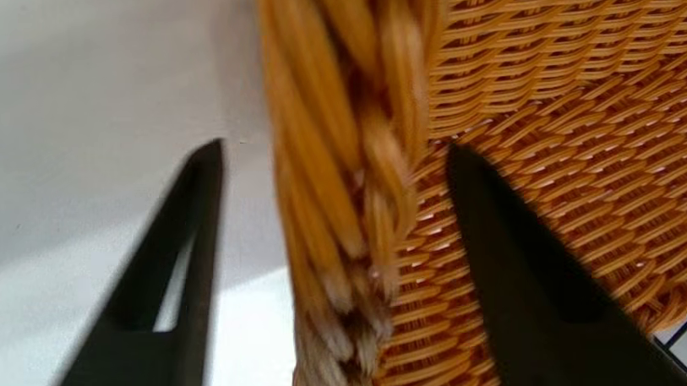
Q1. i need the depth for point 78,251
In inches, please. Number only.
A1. 6.4

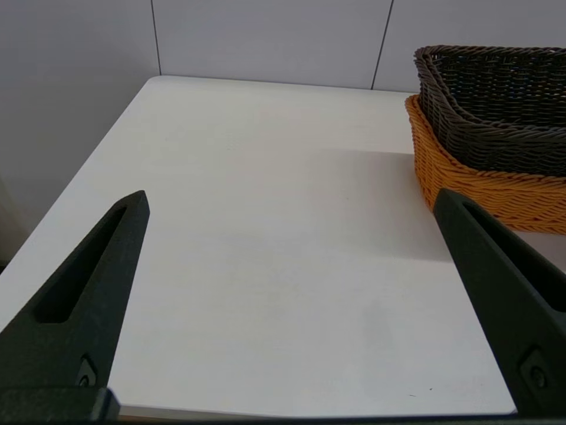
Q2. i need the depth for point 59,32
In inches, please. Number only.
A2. 25.6

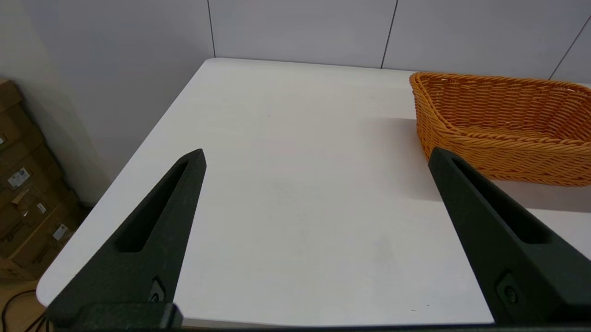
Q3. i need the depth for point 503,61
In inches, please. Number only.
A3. 27.1

